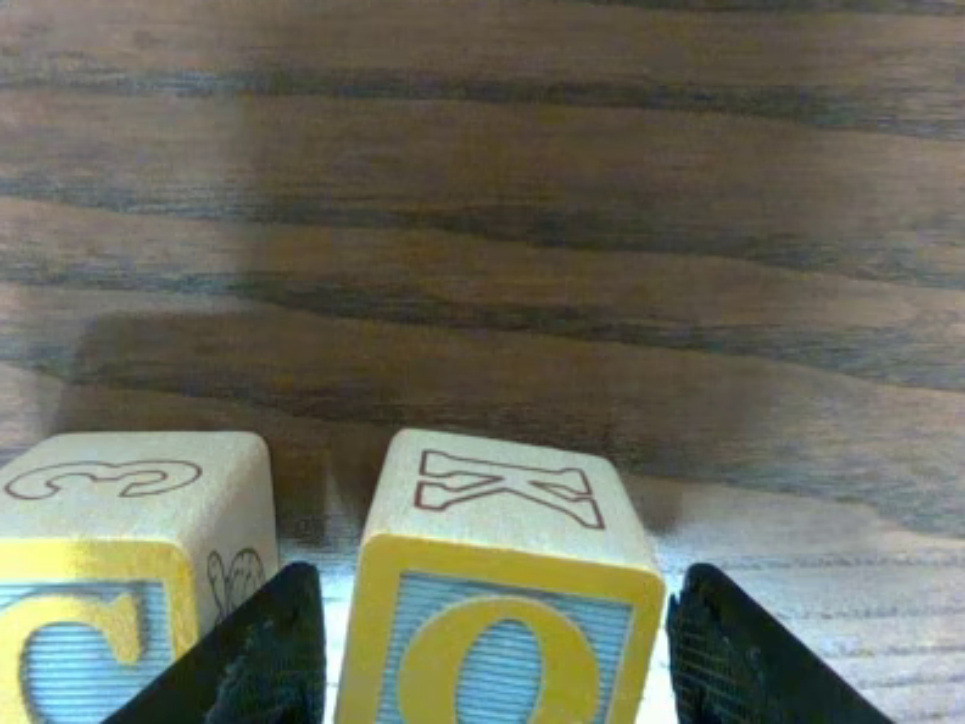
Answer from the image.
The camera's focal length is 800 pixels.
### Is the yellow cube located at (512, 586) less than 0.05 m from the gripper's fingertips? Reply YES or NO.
YES

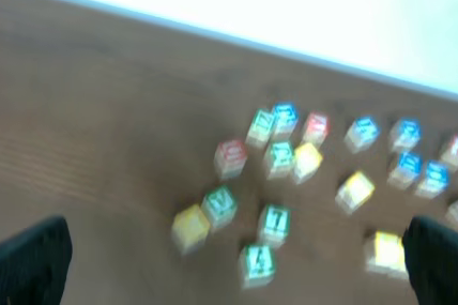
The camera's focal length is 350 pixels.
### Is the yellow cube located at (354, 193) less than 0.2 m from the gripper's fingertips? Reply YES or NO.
NO

